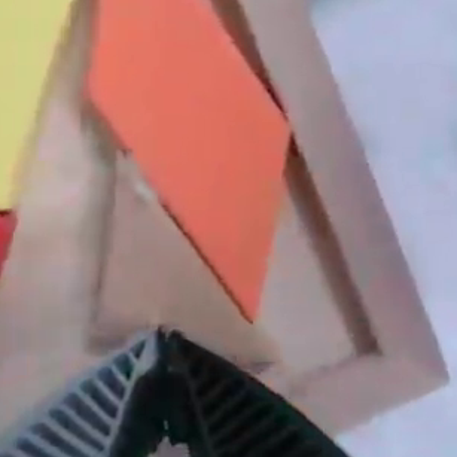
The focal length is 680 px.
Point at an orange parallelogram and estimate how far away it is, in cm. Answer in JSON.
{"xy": [185, 121], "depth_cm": 10.8}
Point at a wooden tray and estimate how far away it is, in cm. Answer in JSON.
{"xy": [334, 180], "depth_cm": 11.1}
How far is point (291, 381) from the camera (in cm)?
12.3
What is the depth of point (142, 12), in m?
0.103
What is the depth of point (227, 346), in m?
0.120
